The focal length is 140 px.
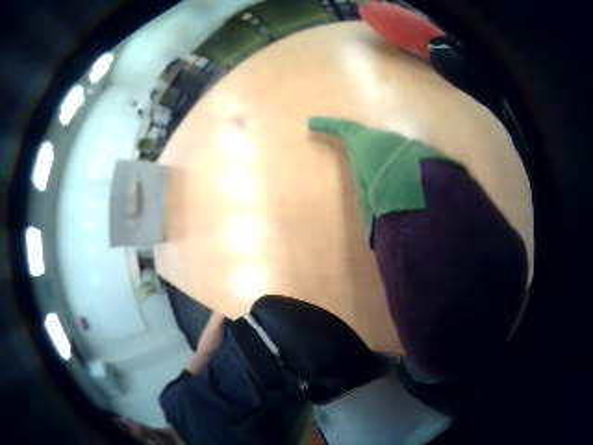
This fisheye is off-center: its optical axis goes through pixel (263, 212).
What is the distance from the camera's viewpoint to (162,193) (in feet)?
1.208
